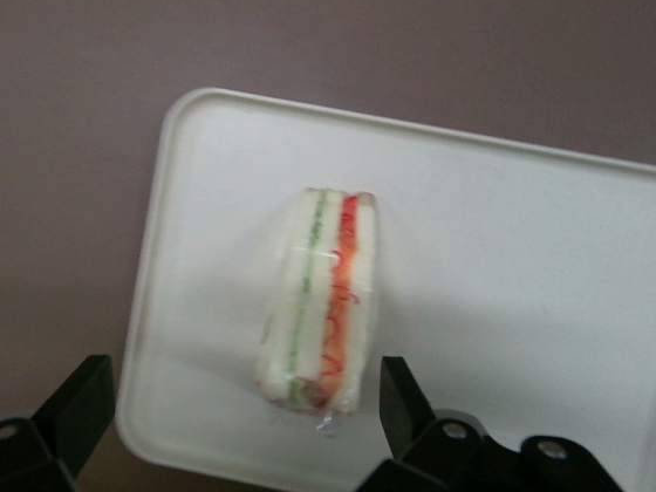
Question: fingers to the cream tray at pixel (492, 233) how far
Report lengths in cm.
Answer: 21.6 cm.

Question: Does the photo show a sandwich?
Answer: Yes.

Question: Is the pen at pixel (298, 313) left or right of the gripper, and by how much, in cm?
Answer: Pen not visible.

